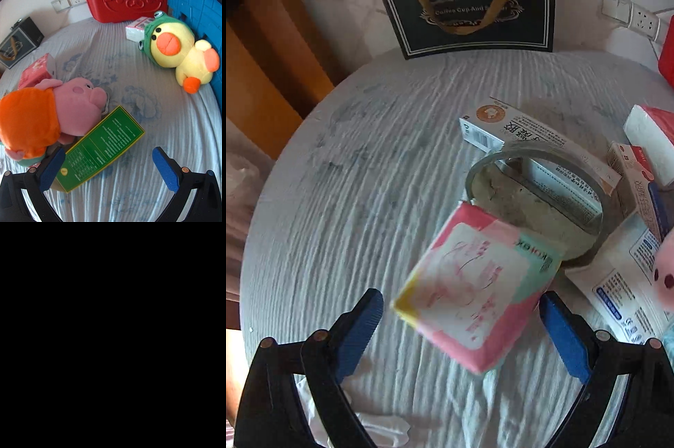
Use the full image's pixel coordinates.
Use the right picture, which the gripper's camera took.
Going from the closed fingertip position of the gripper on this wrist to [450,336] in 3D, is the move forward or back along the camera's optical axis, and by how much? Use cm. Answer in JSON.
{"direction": "back", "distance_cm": 3.2}

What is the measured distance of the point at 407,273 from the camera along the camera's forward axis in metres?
0.16

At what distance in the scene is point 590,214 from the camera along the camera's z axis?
13.0 cm

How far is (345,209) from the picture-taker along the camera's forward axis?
0.629ft

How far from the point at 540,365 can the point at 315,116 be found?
1.530 feet

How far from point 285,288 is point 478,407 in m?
0.23

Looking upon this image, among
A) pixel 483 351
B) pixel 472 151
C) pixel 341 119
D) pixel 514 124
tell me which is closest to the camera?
pixel 483 351

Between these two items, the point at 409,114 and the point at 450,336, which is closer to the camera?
the point at 450,336

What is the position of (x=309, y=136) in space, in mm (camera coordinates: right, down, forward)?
(-230, -146, 270)

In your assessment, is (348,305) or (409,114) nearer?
(348,305)

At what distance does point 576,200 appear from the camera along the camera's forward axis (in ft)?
0.44

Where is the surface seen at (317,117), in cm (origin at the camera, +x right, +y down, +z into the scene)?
(-24.0, -19.3, 29.1)

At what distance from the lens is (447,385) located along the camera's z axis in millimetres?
119

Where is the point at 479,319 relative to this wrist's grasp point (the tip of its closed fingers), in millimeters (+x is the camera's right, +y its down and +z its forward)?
(10, 7, -32)

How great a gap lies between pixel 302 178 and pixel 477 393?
30.7cm

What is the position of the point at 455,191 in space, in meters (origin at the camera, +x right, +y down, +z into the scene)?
(0.004, -0.027, 0.174)

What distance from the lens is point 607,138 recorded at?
0.17 meters

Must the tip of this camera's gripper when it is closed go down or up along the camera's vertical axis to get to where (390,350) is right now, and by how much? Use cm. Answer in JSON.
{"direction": "down", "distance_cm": 5.6}

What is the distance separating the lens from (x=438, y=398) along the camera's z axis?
11.5 centimetres

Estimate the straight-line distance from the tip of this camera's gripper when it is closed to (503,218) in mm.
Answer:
61

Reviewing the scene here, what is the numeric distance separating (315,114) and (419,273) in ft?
1.25

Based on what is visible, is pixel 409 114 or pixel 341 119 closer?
pixel 409 114

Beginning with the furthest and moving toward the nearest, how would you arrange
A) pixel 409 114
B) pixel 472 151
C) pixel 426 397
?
pixel 409 114 > pixel 472 151 > pixel 426 397

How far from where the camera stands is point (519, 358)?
11.7 cm

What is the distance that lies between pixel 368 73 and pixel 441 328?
0.44 metres

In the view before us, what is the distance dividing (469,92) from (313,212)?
0.23 meters

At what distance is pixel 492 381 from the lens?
11.4 cm
